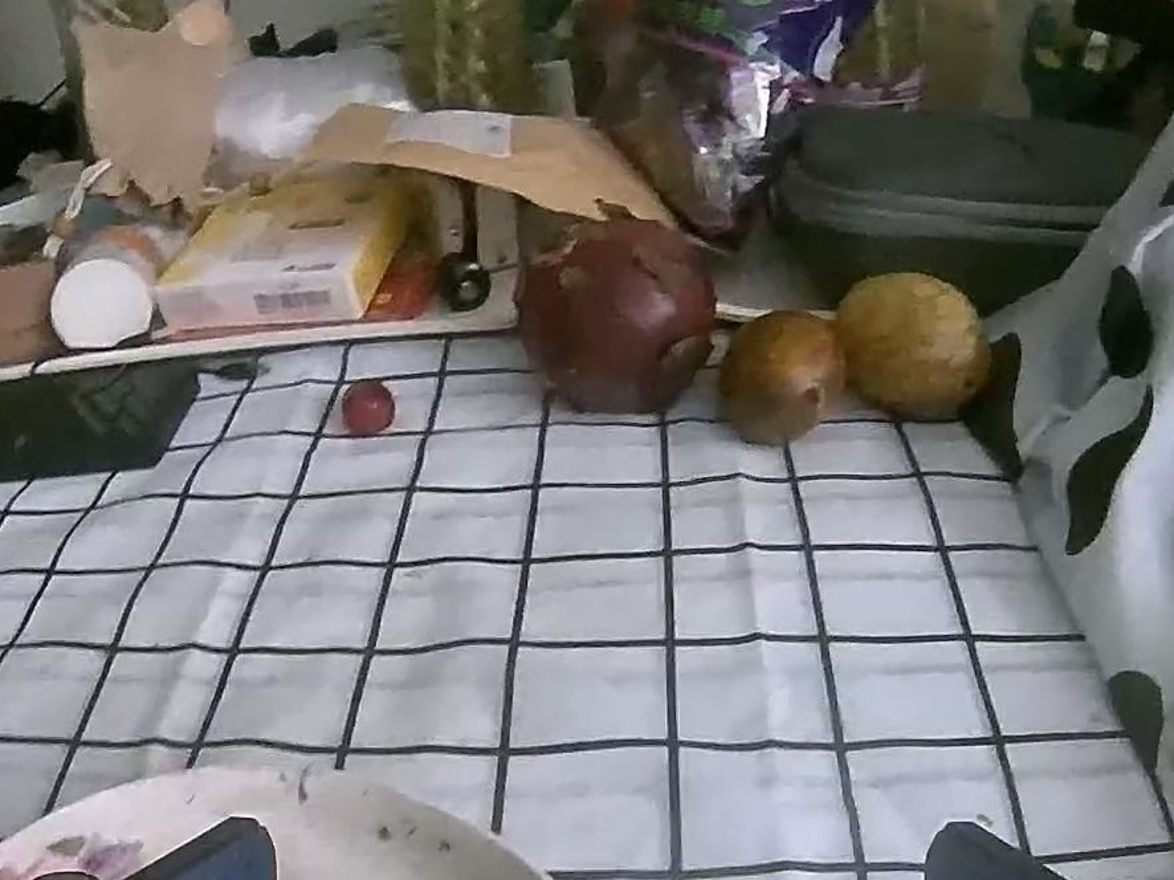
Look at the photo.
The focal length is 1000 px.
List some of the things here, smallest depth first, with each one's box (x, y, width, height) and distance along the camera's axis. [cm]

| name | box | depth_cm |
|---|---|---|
| brown fruit | [720, 311, 125, 134] | 34.4 |
| brown fruit | [835, 273, 157, 147] | 34.7 |
| dark red onion | [517, 220, 199, 193] | 34.8 |
| black case | [773, 109, 376, 205] | 35.6 |
| small red fruit | [341, 380, 55, 57] | 38.0 |
| yellow box | [156, 170, 257, 163] | 44.3 |

